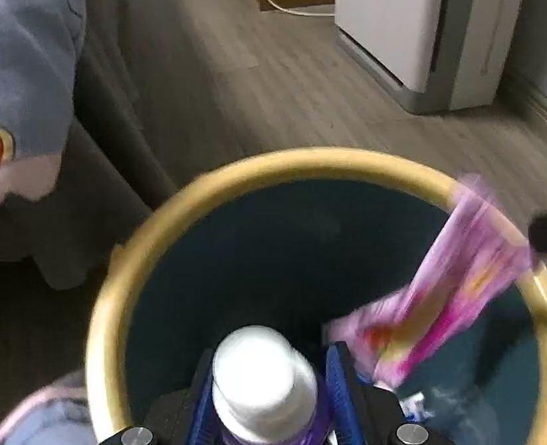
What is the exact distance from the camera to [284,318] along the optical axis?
1.194ft

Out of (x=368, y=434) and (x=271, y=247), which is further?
(x=271, y=247)

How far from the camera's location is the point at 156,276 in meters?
0.230

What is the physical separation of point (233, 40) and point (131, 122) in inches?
29.75

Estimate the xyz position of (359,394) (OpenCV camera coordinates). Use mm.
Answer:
(22, 42, 94)

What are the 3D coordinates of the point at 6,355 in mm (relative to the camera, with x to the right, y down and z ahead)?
(-368, 174, 453)

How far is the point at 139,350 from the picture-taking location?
208 mm

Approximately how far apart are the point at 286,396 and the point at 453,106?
82.3 cm

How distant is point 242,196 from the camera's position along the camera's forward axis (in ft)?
0.871

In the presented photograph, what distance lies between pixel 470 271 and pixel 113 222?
321 mm

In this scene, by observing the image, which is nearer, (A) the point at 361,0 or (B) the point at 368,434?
(B) the point at 368,434

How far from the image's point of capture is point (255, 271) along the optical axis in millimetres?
304

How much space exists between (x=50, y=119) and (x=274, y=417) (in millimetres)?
173

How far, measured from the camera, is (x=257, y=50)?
0.963 meters

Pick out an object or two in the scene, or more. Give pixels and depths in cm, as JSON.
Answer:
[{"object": "white cap", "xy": [265, 384], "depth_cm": 9.1}, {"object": "pink snack wrapper", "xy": [443, 298], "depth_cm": 17.7}]

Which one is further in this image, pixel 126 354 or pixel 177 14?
pixel 177 14

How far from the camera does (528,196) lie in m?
0.614

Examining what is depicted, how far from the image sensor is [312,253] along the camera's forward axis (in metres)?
0.317
